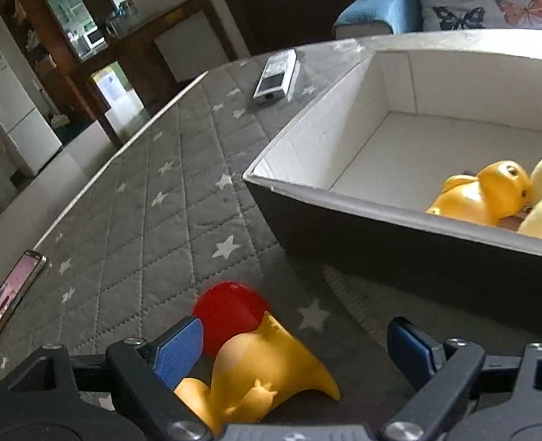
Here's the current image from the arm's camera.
Question: When you look at this photo, can you tell me which of the two, the surface at (x=67, y=286) or the surface at (x=427, y=225), is positioned farther away from the camera that took it?
Answer: the surface at (x=67, y=286)

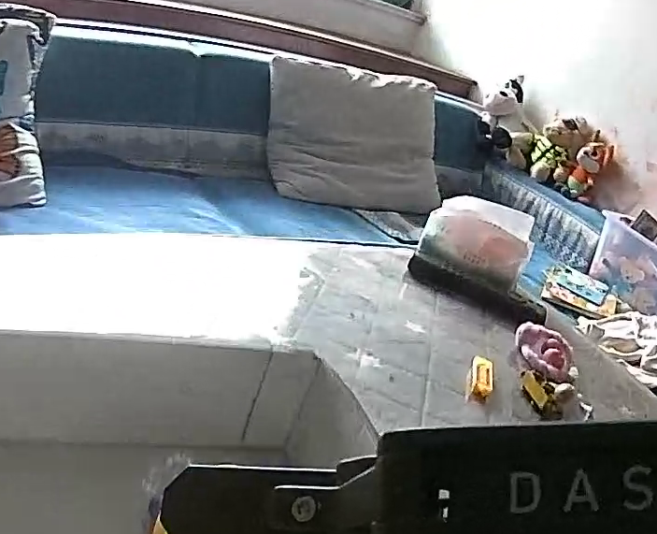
Question: When you look at this photo, can you tell me which of the two, the surface at (x=314, y=95) or the surface at (x=242, y=1), is positioned farther away from the camera that took it?
Answer: the surface at (x=242, y=1)

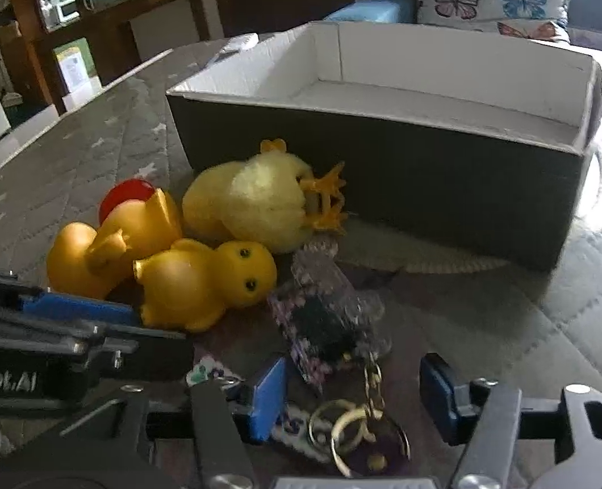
Question: When you look at this photo, can you tell me which of the two, the surface at (x=511, y=369) or the surface at (x=19, y=97), is positioned farther away from the camera that took it?
Answer: the surface at (x=19, y=97)

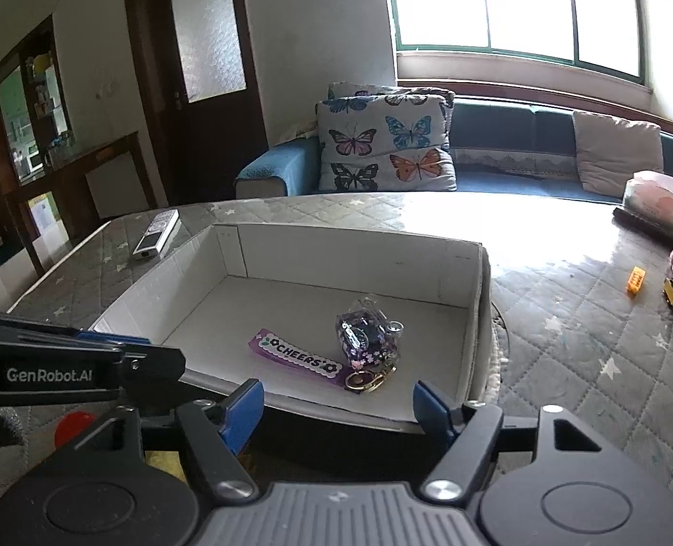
Question: When you look at this photo, can you tell me which of the two, the surface at (x=271, y=38) or the surface at (x=351, y=250), is positioned farther away from the camera that took it?
Answer: the surface at (x=271, y=38)

